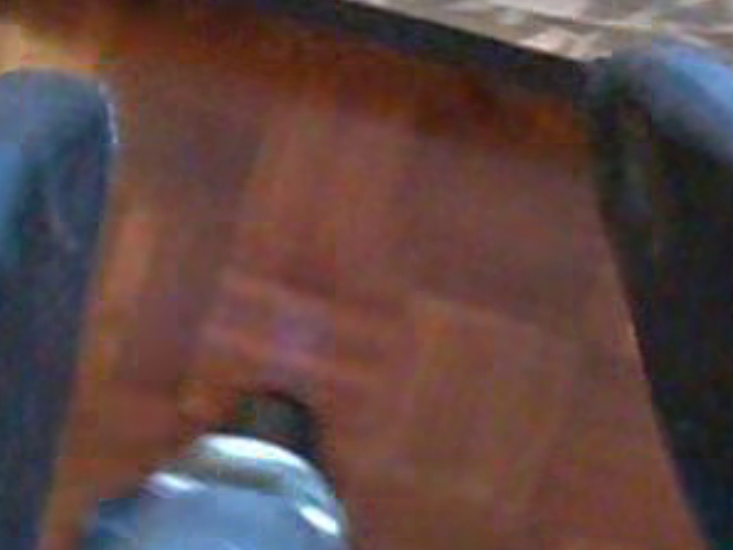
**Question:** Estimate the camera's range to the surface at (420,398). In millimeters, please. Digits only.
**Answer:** 691

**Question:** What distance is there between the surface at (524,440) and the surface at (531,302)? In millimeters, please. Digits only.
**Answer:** 95

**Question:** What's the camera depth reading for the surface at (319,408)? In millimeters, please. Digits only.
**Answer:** 695

